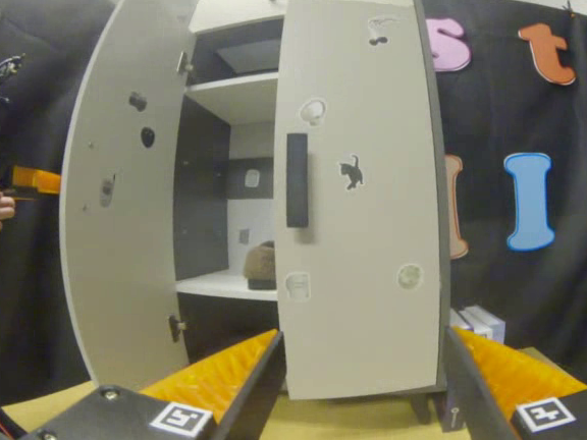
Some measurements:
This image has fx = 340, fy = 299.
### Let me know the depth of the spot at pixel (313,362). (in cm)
48.3 cm

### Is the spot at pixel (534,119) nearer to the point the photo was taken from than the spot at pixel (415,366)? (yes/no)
no

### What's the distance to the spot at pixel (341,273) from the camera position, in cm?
49.3 cm

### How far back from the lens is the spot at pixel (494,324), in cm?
49.5 cm

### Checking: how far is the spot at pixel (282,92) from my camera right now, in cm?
48.8 cm

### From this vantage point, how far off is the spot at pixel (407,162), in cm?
49.2 cm

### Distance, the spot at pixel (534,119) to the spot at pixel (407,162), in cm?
61.2 cm

